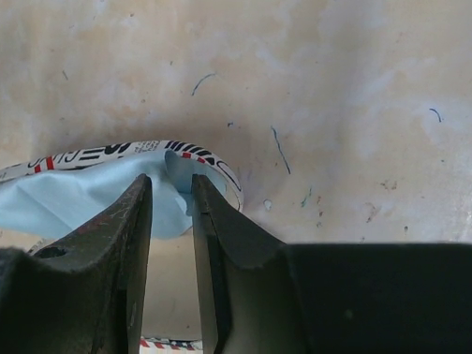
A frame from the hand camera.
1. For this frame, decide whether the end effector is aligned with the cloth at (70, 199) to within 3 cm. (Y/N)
N
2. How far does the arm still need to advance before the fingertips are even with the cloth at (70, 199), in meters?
0.012
